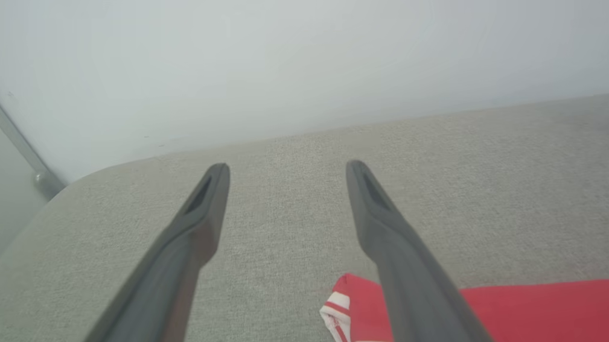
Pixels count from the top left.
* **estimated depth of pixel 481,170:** 0.324 metres.
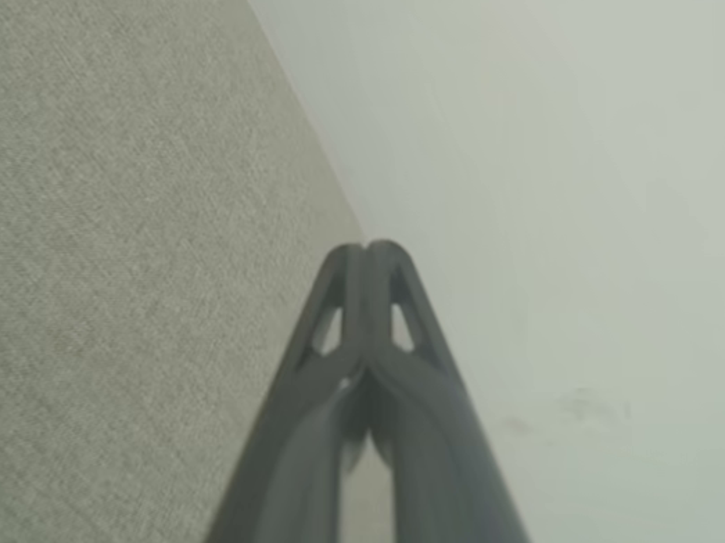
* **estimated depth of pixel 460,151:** 0.701 metres.
